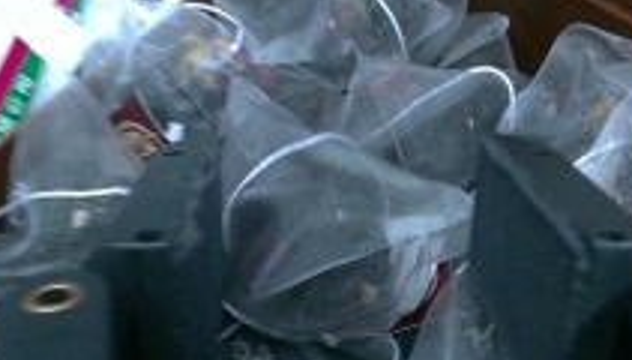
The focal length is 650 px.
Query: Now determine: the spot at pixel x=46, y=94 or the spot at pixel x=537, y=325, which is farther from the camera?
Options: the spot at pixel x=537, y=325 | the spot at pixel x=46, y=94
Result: the spot at pixel x=46, y=94
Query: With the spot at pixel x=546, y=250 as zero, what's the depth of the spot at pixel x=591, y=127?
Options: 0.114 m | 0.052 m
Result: 0.052 m
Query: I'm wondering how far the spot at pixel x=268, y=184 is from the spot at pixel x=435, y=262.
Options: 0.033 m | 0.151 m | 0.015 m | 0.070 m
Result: 0.033 m
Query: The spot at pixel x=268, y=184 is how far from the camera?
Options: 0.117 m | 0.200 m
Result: 0.117 m
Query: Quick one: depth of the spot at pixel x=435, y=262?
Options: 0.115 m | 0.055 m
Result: 0.115 m
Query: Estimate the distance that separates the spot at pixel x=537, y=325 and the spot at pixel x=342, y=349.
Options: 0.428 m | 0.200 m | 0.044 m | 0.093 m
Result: 0.044 m
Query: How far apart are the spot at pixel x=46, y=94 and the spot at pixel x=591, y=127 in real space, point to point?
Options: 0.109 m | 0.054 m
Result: 0.109 m
